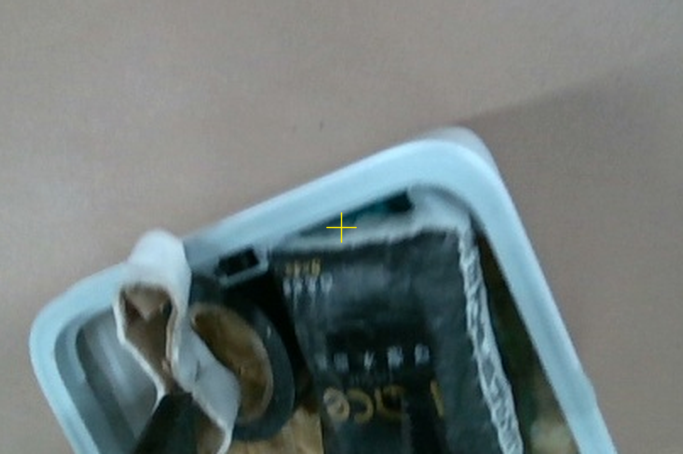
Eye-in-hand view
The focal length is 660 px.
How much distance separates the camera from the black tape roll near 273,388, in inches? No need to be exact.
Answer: 7 inches
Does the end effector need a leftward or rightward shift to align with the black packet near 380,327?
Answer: Right
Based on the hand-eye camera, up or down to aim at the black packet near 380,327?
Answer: Up
